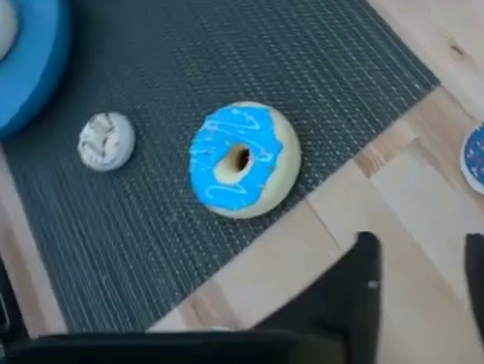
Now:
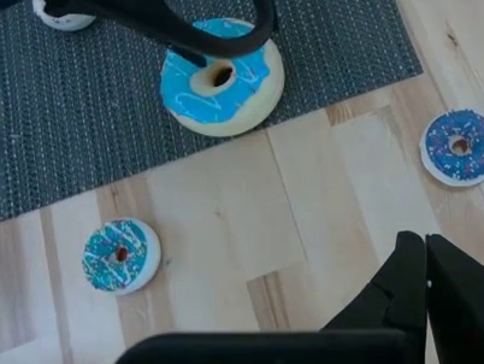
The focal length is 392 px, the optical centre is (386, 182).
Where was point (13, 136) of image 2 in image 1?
[103, 278]
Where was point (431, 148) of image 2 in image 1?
[474, 169]
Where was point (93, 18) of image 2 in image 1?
[132, 148]
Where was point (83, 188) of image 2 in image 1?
[172, 304]
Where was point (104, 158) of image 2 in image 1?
[180, 271]
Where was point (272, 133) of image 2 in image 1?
[314, 201]
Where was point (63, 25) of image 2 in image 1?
[111, 165]
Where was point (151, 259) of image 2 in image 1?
hidden
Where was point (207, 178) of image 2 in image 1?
[271, 265]
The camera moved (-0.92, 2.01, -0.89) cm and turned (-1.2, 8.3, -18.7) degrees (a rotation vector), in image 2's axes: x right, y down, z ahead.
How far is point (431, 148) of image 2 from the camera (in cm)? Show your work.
In image 1: (474, 169)
Lens distortion: small
Corrected for the turn = (474, 169) rotated by (1.2, -8.3, 18.7) degrees = (418, 180)
Shift in y = 180 - 148 = 32 px
Pixels from centre = 180 - 182 = -2 px
Depth = (focal length * move down - pixels from centre * move ahead) / shift = (392 * 2.01 - (-2) * (-0.89)) / 32 = (787.92 - 1.78) / 32 = 786.14 / 32 = 24.6 cm
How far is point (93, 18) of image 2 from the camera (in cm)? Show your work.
In image 1: (132, 148)
Lens distortion: small
Corrected for the turn = (132, 148) rotated by (1.2, -8.3, 18.7) degrees = (72, 37)
Shift in x = 72 - 93 = -21 px
Pixels from centre = 72 - 386 = -314 px
Depth = (focal length * move right - pixels from centre * move ahead) / shift = (392 * (-0.92) - (-314) * (-0.89)) / (-21) = (-360.64 - 279.46) / (-21) = -640.1 / (-21) = 30.5 cm
